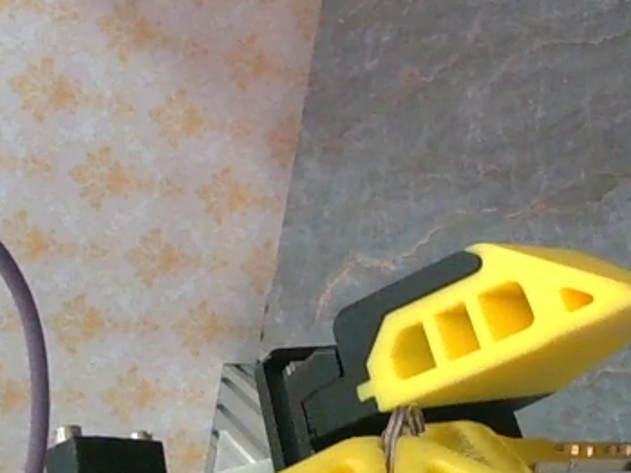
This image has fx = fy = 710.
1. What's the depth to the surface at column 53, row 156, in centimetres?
66.9 centimetres
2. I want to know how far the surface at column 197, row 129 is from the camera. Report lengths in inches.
28.6 inches
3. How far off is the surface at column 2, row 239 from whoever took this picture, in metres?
0.661 metres
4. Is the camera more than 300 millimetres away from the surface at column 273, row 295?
yes
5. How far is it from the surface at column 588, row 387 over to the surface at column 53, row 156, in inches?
20.2 inches
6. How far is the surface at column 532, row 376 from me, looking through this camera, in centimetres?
15.6 centimetres
